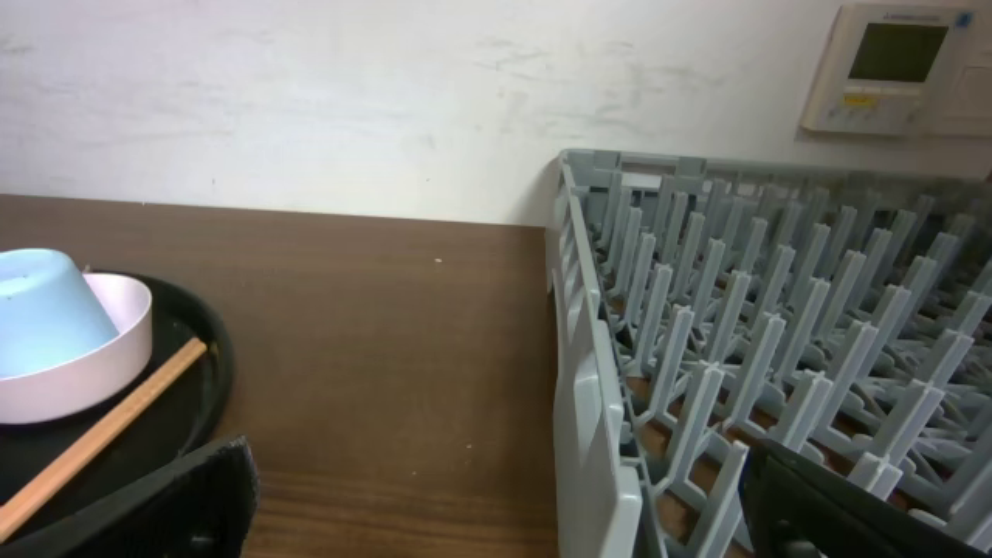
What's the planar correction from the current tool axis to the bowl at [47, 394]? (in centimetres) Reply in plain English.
In gripper coordinates, pointing the fingers straight at the bowl at [47, 394] calls for a shift of 26.6 centimetres to the left and 11.6 centimetres down.

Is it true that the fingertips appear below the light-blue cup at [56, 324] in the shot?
Yes.

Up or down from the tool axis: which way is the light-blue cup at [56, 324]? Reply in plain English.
In gripper coordinates, the vertical direction toward the light-blue cup at [56, 324] is down.

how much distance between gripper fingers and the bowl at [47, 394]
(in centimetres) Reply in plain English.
The Euclidean distance from the gripper fingertips to the bowl at [47, 394] is 33.5 centimetres.

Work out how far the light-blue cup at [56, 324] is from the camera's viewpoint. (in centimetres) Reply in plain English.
In camera coordinates, the light-blue cup at [56, 324] has a depth of 30.4 centimetres.

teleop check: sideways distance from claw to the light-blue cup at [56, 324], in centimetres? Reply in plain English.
With respect to the gripper tips, the lateral displacement of the light-blue cup at [56, 324] is 26.7 centimetres to the left.

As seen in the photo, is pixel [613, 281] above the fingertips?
Yes.

